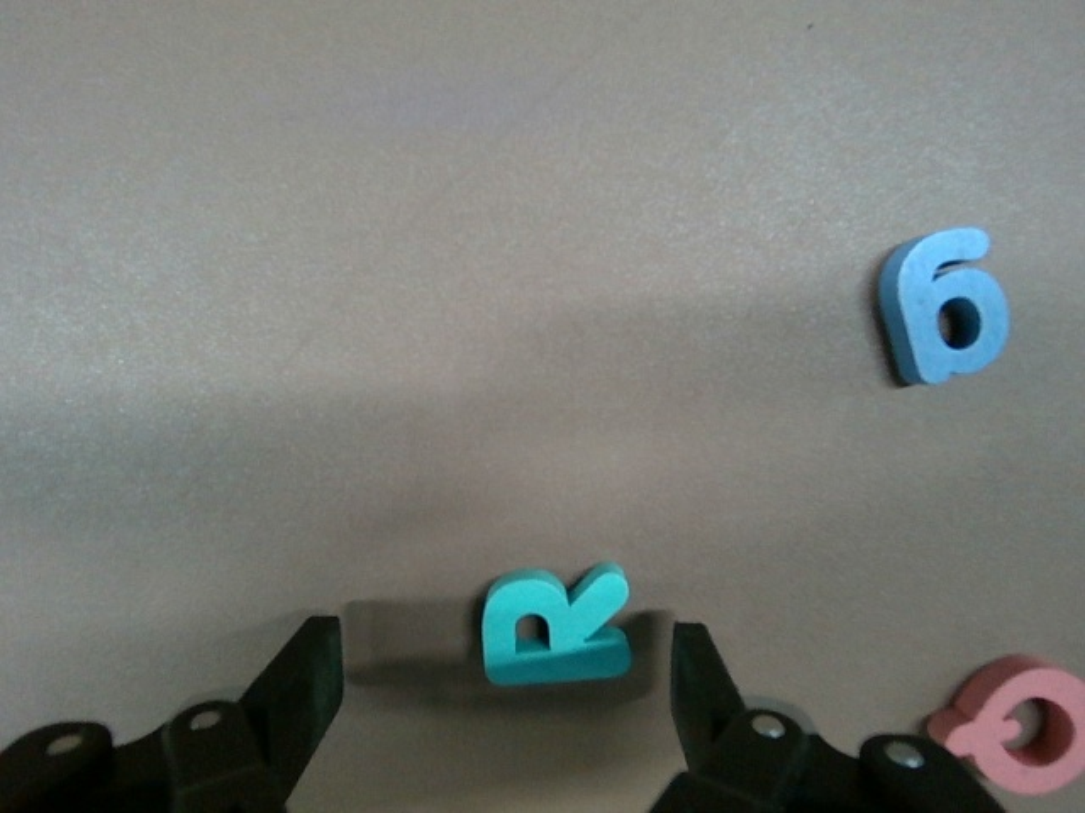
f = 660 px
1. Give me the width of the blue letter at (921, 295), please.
2.5 centimetres
